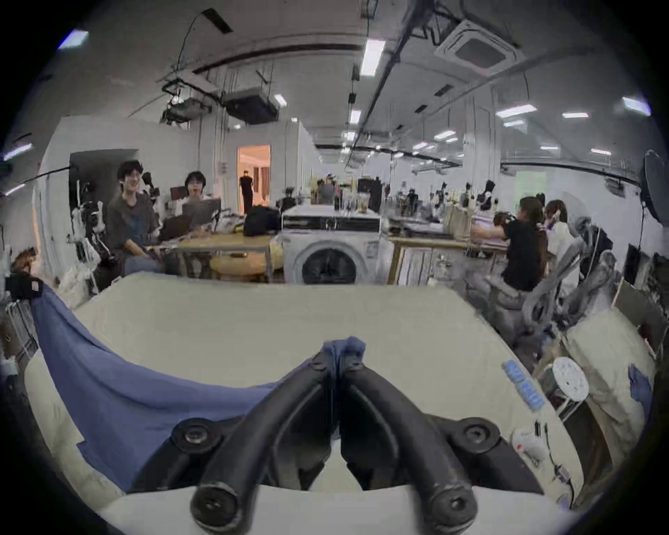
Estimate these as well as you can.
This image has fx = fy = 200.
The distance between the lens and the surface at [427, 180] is 6.9 metres.
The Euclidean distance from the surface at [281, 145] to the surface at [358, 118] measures 2.7 metres.
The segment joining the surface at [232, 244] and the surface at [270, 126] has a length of 5.8 metres.
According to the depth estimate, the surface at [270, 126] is 4.8 metres from the camera.
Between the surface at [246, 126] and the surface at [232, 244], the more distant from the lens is the surface at [246, 126].
